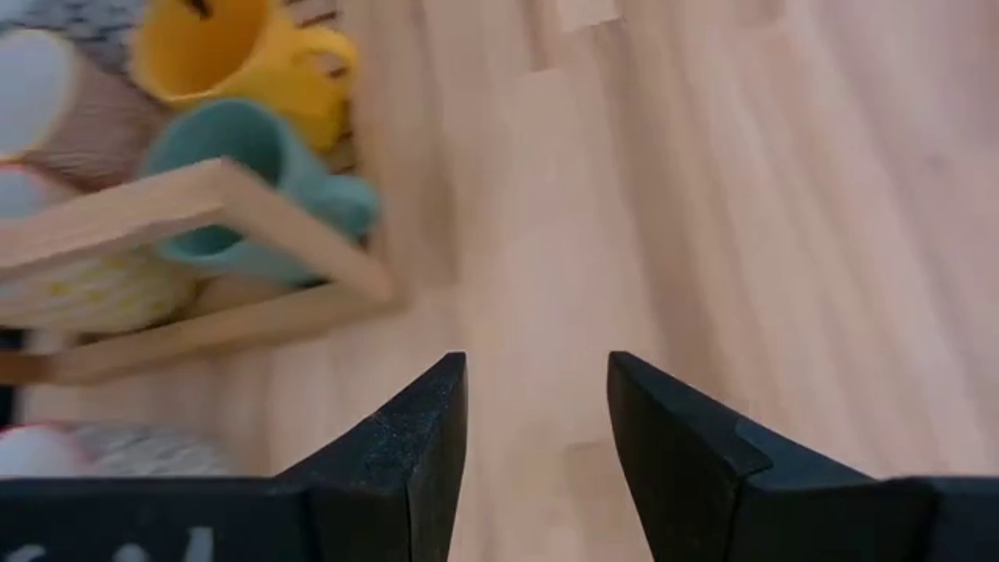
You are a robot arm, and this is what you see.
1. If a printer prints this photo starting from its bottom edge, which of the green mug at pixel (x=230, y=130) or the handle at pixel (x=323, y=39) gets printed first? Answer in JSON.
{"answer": "the green mug"}
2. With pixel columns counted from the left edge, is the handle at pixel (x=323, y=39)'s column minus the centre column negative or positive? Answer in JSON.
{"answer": "negative"}
